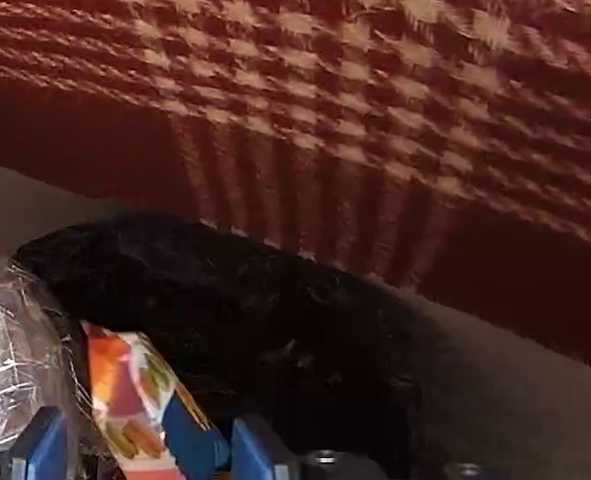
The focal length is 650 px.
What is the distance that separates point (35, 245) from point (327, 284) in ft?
0.559

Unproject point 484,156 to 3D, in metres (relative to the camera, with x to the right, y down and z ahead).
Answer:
(0.044, -0.019, 0.148)

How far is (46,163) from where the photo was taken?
24.4 centimetres

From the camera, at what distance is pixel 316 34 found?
0.135m

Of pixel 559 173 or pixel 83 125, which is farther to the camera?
pixel 83 125

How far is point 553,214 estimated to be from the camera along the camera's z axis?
153 mm

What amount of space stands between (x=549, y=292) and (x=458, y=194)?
47mm

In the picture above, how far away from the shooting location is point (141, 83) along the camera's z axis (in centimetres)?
17.5

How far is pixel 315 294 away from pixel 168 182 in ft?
0.493

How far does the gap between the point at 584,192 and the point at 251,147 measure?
9.3 cm

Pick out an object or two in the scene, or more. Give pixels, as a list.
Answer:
- slippery snack packet (149,419)

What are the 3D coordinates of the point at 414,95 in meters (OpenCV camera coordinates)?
(0.027, -0.031, 0.140)

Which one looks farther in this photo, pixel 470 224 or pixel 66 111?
pixel 66 111

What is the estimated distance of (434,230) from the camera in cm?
18.4

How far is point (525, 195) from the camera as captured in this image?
0.501ft

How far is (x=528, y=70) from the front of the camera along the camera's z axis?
119 millimetres

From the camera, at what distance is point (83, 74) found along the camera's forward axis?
0.181 metres

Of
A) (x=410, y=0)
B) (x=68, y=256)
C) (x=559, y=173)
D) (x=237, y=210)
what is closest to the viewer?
(x=410, y=0)
